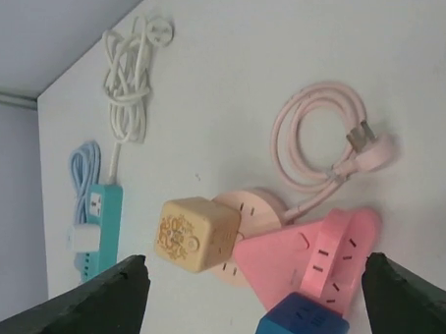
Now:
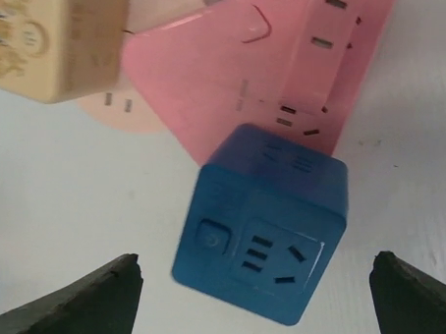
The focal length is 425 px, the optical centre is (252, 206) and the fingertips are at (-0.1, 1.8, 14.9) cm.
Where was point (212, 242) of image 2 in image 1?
out of view
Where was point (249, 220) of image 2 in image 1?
out of view
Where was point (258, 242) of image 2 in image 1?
out of view
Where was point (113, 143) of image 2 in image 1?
[225, 289]
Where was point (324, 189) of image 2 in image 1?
out of view
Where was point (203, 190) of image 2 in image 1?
[261, 329]
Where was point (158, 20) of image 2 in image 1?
[255, 229]
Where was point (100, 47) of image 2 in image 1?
[223, 244]
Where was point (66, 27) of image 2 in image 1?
[208, 239]
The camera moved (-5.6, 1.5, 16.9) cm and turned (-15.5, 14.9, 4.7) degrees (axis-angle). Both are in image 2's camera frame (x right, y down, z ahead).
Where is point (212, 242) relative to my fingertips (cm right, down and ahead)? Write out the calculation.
In image 1: out of view, so can't triangulate
Depth by eye ≈ 17.1 cm
Right of the camera = (x − centre x) × depth ÷ focal length = (212 − 252) × 17.1 ÷ 425 = -1.6 cm
Down from the camera = (y − centre y) × depth ÷ focal length = (242 − 206) × 17.1 ÷ 425 = 1.4 cm
Offset = (right, down, depth) − fingertips = (-1.6, 1.4, 17.1) − (-0.1, 1.8, 14.9) = (-1.5, -0.4, 2.2) cm
Between the fingers? no
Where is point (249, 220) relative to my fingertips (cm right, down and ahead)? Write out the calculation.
In image 1: out of view, so can't triangulate
Depth by eye ≈ 16.5 cm
Right of the camera = (x − centre x) × depth ÷ focal length = (249 − 252) × 16.5 ÷ 425 = -0.1 cm
Down from the camera = (y − centre y) × depth ÷ focal length = (220 − 206) × 16.5 ÷ 425 = 0.5 cm
Offset = (right, down, depth) − fingertips = (-0.1, 0.5, 16.5) − (-0.1, 1.8, 14.9) = (0.0, -1.3, 1.6) cm
Between the fingers? no
